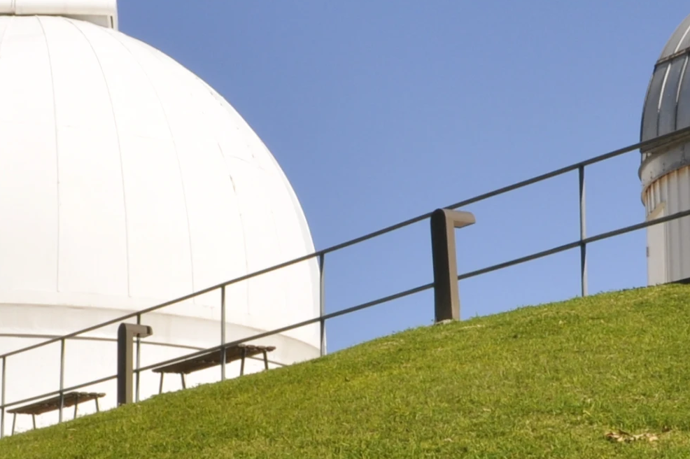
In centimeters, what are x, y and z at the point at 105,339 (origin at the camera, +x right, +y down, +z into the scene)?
(-276, 127, 1938)

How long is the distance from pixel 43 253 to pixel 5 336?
148cm

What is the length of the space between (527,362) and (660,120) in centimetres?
1167

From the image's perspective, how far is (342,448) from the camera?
34.1ft

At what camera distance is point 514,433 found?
10.1 m

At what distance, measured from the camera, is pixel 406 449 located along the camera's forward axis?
1010 centimetres

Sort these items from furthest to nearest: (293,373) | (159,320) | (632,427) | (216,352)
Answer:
(159,320) → (216,352) → (293,373) → (632,427)

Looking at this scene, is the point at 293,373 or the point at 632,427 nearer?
the point at 632,427

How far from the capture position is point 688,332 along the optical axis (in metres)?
12.0

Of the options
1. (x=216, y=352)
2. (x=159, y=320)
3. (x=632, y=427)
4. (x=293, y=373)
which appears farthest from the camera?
(x=159, y=320)

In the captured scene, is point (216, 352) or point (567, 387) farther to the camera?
point (216, 352)

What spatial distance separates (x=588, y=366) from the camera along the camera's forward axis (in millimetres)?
11457

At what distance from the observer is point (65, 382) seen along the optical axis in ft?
85.0

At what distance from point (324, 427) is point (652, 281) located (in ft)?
39.9

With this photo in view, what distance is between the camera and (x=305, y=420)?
11.4 metres

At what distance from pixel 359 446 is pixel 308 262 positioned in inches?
813

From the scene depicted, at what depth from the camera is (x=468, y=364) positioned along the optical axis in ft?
39.7

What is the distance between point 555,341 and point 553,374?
108 cm

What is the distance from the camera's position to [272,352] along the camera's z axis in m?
26.6

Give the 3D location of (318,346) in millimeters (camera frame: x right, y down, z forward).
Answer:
(-456, 1983, 28477)

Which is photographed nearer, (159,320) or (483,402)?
(483,402)

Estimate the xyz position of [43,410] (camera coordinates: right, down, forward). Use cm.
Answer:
(-404, 242, 2246)

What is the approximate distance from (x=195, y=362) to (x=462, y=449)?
11110 millimetres
